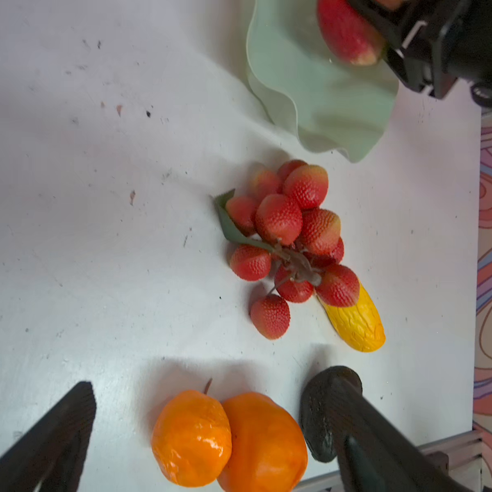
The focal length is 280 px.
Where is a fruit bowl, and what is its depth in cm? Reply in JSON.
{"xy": [326, 99], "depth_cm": 34.2}
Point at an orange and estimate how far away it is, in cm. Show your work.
Pixel: (190, 439)
Opposite edges: (156, 422), (229, 458)
Size in the image = √((229 - 156)² + (458 - 422)²) = 81 px
Real size ≈ 5.6 cm
Distance = focal length · real size / size in the image = 280 · 5.6 / 81 = 19.4 cm
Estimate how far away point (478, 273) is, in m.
0.654
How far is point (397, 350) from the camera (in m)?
0.424
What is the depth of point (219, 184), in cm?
26.1
